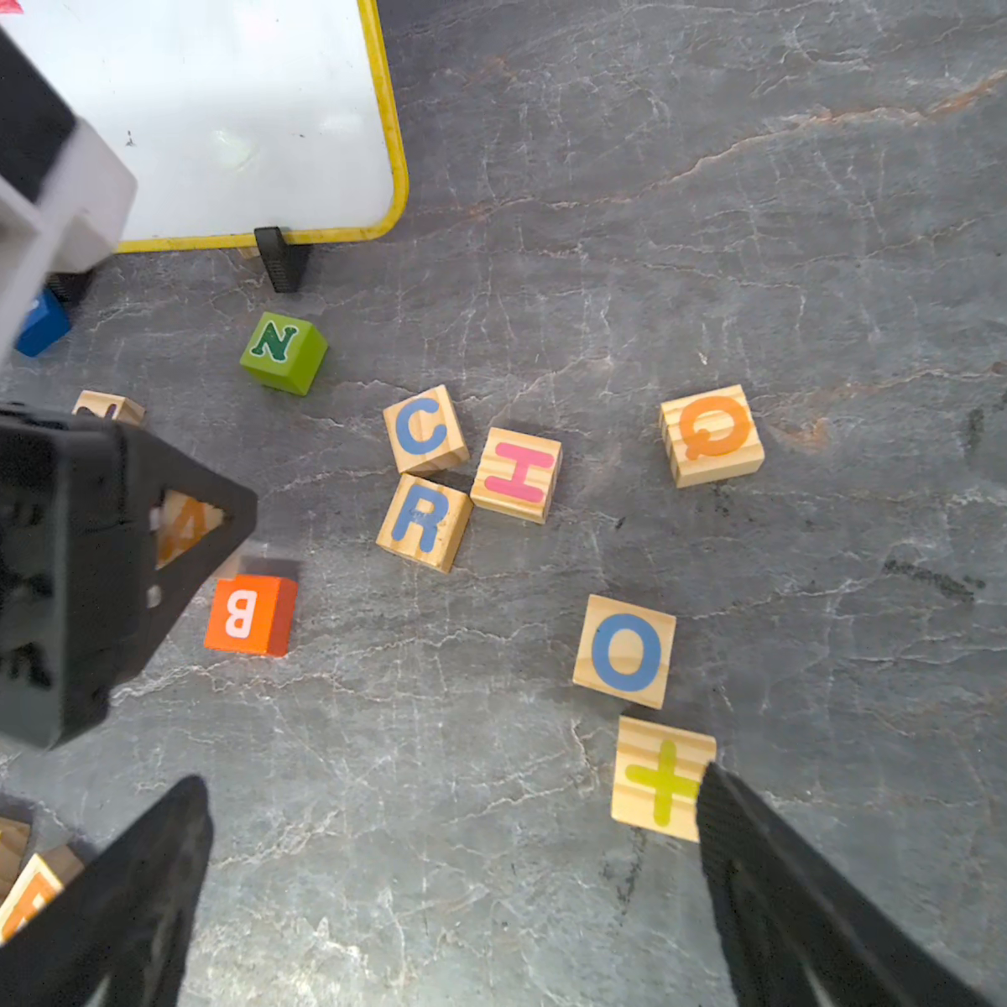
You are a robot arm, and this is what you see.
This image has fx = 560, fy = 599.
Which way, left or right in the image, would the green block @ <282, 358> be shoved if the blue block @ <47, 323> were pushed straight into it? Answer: Right
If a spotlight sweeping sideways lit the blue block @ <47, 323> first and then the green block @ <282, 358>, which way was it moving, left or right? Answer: Right
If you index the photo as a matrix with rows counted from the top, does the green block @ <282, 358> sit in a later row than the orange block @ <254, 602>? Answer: No
